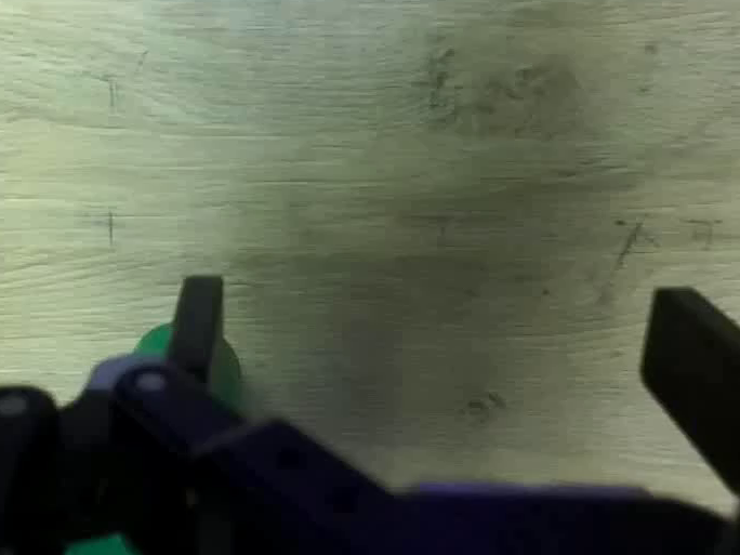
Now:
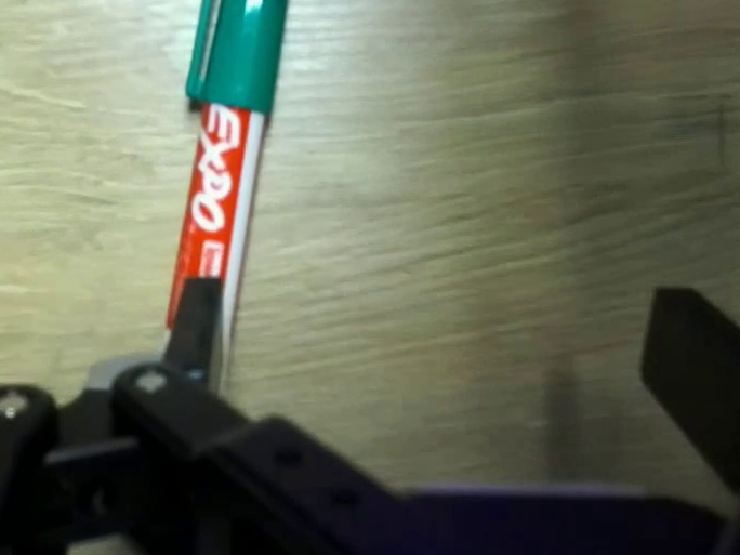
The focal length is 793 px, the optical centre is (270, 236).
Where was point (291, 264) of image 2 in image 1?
out of view
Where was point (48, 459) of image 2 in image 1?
on the gripper
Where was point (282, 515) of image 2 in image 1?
on the gripper
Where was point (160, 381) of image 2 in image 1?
on the gripper
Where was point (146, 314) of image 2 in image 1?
out of view
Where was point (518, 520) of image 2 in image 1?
on the gripper
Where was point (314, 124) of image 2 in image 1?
out of view
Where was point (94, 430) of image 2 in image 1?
on the gripper
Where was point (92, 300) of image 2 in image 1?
out of view
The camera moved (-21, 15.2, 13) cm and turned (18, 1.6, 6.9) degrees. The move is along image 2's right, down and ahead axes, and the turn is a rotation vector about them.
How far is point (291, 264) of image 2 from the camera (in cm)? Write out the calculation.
In image 1: out of view, so can't triangulate
Estimated depth ~ 22.3 cm
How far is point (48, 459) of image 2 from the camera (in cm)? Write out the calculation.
In image 1: it moves with the camera, so can't triangulate
Estimated depth ~ 10.7 cm
